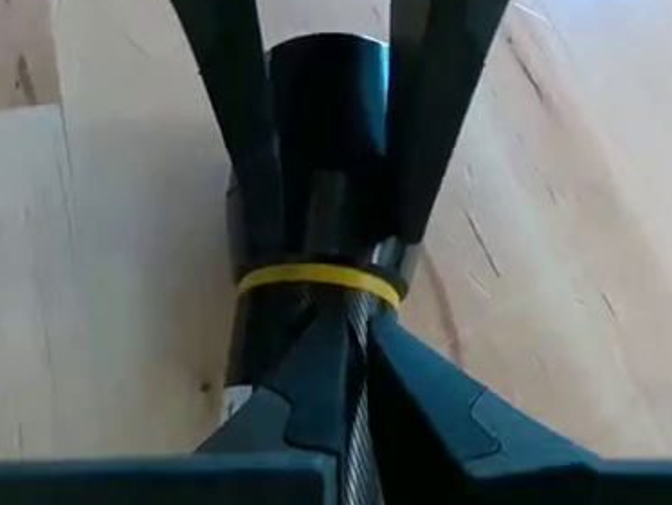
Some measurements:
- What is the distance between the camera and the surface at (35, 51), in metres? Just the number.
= 0.18
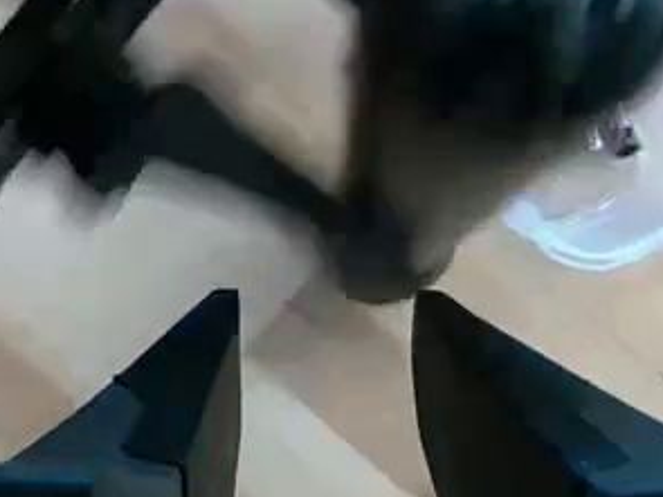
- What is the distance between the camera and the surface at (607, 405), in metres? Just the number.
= 0.07
